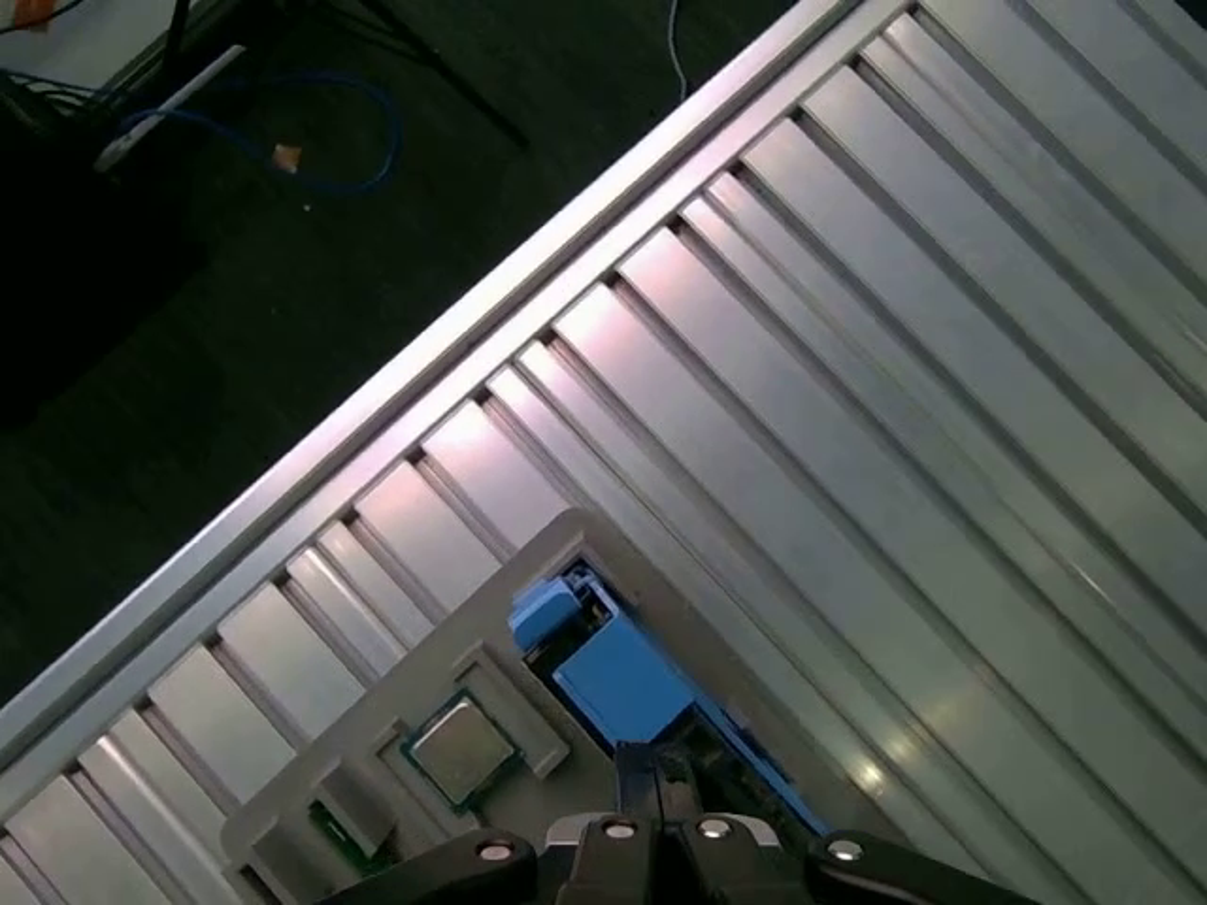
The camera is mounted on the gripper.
<question>would the square silver processor chip at [462, 749] be more than 1.5 cm across
Answer yes or no.</question>
<answer>yes</answer>
